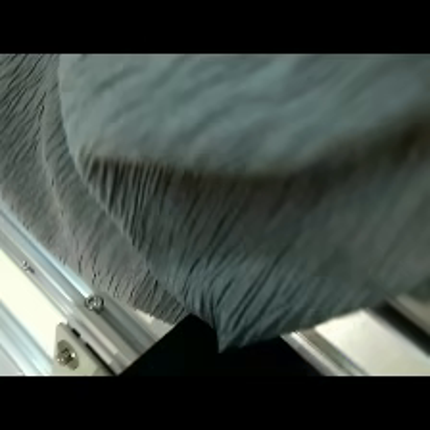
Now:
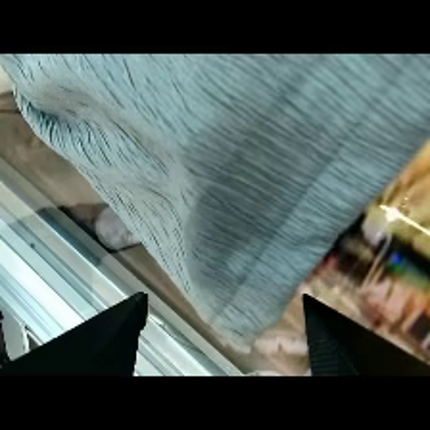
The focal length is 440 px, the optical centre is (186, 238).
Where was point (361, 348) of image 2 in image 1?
on the gripper
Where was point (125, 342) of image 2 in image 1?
on the gripper
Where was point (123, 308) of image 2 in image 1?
on the gripper
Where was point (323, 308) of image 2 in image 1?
on the gripper
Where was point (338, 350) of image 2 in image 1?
on the gripper
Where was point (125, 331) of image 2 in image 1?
on the gripper
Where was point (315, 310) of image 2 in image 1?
on the gripper
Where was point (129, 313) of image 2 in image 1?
on the gripper
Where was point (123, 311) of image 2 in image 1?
on the gripper
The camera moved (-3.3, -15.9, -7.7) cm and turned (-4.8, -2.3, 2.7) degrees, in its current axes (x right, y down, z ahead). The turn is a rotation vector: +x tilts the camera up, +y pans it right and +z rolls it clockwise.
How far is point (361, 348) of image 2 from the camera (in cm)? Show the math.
Match in image 1: it moves with the camera, so can't triangulate
Estimated depth ≈ 11.8 cm
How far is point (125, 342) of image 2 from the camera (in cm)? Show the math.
Match in image 1: it moves with the camera, so can't triangulate
Estimated depth ≈ 14.3 cm
